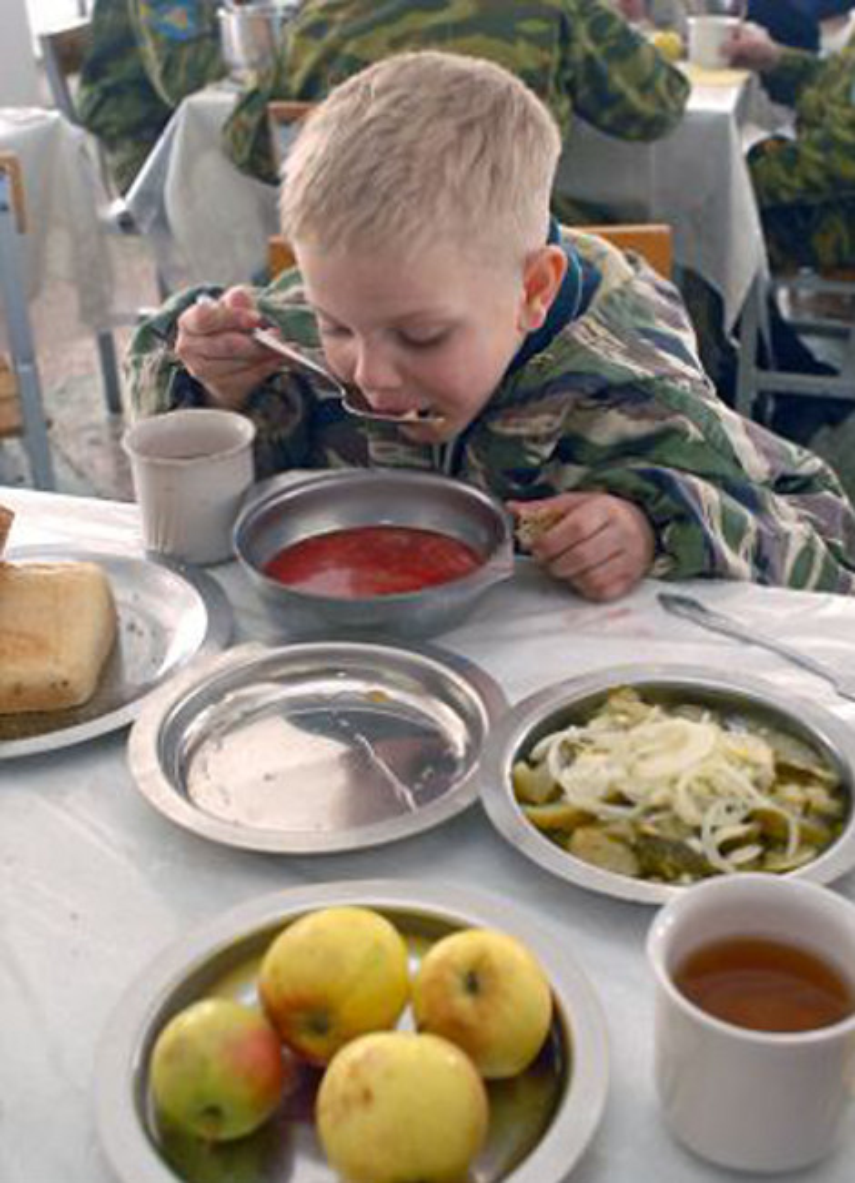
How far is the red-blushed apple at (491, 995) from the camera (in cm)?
56.1
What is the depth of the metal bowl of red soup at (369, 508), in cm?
103.5
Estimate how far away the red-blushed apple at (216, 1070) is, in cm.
54.3
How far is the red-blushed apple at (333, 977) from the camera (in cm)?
56.7
